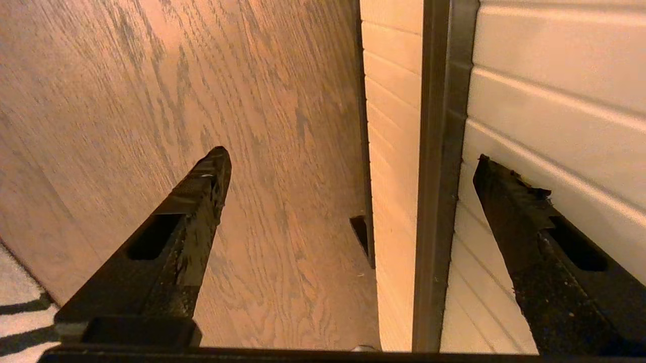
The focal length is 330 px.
**what is distance of the spot at pixel column 202, row 220 to the camera
(Unit: mm)**
98 mm

**What's the depth to the spot at pixel column 505, row 217 in mm?**
103 mm

**Order the spot at pixel column 300, row 225 and the spot at pixel column 407, row 266 by distance to the camera: which is closest?**
the spot at pixel column 407, row 266

**Please give distance of the spot at pixel column 376, row 337 from the spot at pixel column 407, row 266. (Unit: mm)**
470 mm

**Please tell me the depth of the spot at pixel column 68, row 149 as seen from the camera. (Unit: mm)**
363 mm

**Which is nearer to the camera, would you say: the spot at pixel column 376, row 337 or the spot at pixel column 176, row 218?**
the spot at pixel column 176, row 218

**dist the spot at pixel column 68, row 149 to the spot at pixel column 176, row 218 in mm?**
372 mm

**dist the spot at pixel column 505, row 217 to the spot at pixel column 202, row 220 in mm?**
95 mm

